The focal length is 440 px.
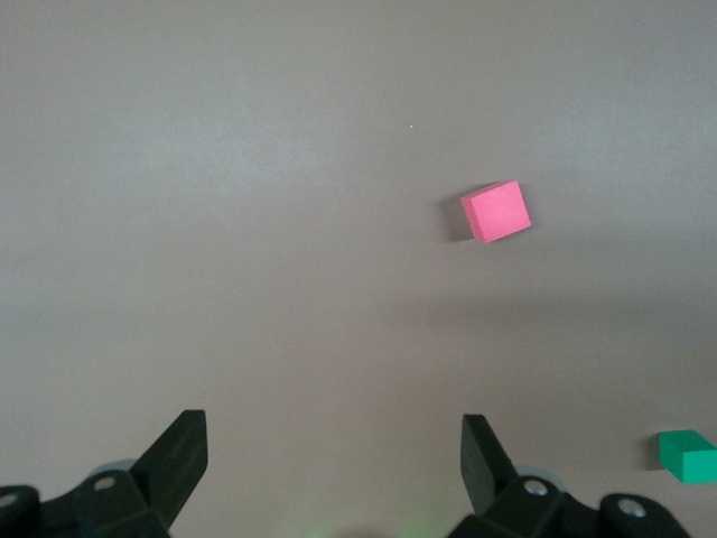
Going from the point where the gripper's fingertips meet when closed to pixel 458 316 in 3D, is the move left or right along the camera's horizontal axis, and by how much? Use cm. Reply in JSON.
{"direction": "right", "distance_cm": 14.6}

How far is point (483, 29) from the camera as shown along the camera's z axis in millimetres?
541

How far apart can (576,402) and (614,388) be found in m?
0.058

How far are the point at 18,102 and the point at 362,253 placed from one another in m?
0.496

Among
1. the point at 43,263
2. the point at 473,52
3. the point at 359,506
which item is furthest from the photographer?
the point at 359,506

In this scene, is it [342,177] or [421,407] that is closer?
[342,177]

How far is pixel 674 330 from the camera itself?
1.994ft

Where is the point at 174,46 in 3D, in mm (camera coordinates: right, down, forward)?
(-241, -292, 552)

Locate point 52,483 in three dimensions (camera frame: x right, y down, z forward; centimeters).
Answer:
(-48.7, 33.0, 67.7)

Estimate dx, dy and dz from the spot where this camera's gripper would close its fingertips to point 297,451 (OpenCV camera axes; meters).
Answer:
(-0.087, 0.206, 0.491)

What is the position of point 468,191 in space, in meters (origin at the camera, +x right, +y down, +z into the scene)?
(0.142, -0.110, 0.579)

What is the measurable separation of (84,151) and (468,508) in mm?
759

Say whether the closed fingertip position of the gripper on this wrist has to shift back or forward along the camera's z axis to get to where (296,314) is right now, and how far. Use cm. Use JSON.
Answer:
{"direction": "forward", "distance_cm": 45.2}

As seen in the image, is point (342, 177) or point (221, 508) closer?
point (342, 177)

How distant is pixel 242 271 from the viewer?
606mm

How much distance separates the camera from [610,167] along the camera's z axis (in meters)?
0.569

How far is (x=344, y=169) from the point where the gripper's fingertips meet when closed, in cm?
45.9

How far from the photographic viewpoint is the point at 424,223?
0.588m

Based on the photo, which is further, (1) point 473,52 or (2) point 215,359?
(2) point 215,359

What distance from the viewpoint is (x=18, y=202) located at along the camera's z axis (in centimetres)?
59.4

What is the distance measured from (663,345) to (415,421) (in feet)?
1.218

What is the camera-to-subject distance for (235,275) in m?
0.607

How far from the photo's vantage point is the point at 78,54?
21.89 inches

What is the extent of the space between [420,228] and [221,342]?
12.89 inches

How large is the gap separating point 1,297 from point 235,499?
456mm

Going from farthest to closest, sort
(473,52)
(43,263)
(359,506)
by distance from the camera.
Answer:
1. (359,506)
2. (43,263)
3. (473,52)

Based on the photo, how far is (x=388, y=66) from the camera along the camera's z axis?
552mm
